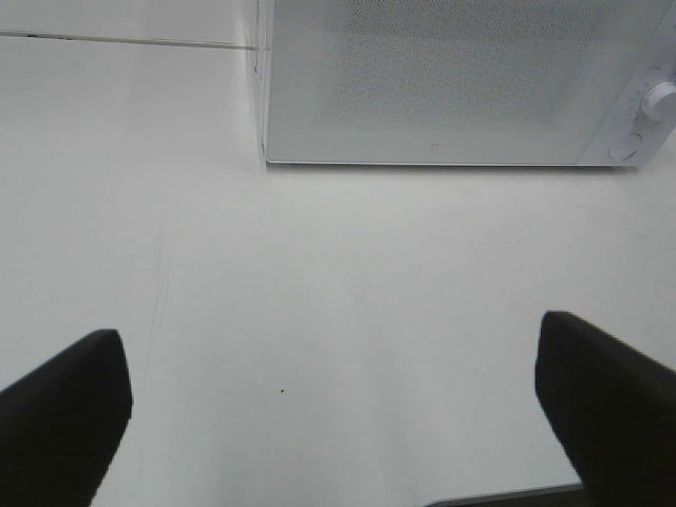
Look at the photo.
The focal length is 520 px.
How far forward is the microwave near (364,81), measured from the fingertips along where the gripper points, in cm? 36.5
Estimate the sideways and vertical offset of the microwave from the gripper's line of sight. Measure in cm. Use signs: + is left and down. -3.0, -3.2
